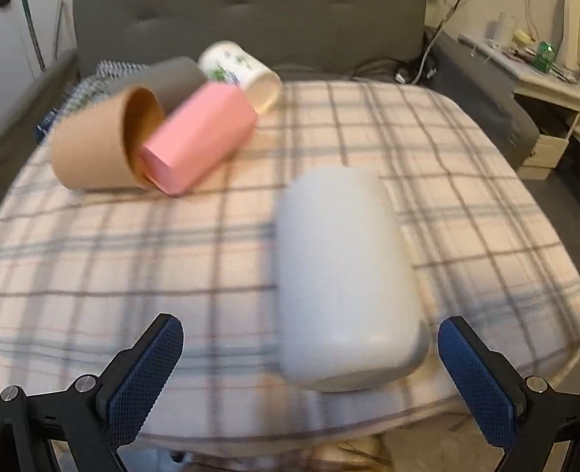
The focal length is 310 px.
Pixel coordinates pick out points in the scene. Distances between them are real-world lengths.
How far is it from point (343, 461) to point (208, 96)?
345mm

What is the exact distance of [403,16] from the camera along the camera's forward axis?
0.745 meters

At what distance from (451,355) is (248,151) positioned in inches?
9.81

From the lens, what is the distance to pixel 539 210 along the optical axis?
9.51 inches

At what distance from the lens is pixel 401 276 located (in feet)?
0.454

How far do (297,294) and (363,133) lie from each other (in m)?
0.229

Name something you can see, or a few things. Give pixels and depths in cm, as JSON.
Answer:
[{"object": "white cup", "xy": [346, 278], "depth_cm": 13.3}, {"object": "plaid cloth", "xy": [117, 247], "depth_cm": 21.6}]

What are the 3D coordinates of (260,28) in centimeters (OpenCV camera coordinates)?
(-9.8, -61.0, 77.6)

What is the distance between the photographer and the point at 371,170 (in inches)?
10.67

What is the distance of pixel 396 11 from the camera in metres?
0.738

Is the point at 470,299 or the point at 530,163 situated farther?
the point at 530,163

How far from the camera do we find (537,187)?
0.997 metres

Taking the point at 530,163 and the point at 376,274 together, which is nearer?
the point at 376,274

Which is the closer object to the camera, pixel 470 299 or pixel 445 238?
pixel 470 299

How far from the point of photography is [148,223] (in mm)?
231

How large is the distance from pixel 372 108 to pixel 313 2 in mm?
652

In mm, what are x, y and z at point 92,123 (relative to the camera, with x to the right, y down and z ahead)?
(-156, -86, 198)

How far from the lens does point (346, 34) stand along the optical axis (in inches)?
31.30
